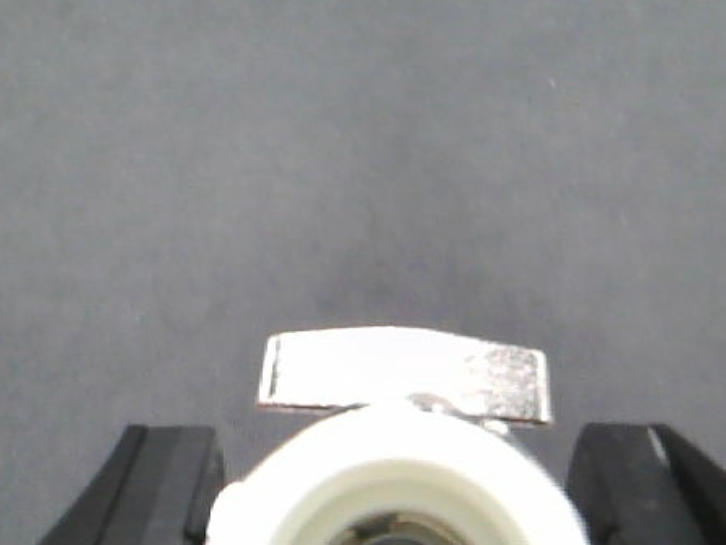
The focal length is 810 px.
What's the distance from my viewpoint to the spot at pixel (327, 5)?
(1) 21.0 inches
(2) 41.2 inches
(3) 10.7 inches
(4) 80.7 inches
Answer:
(1)
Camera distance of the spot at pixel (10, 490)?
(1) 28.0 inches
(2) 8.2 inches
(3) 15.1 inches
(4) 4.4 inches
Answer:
(3)
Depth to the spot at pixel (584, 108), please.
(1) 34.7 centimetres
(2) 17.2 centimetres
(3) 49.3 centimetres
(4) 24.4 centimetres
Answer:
(3)
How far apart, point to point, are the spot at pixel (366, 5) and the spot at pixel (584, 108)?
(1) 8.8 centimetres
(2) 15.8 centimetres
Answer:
(2)
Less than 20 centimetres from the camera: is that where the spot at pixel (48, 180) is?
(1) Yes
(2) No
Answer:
(2)
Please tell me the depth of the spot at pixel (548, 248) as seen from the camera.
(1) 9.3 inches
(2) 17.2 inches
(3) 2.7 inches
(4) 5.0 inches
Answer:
(2)
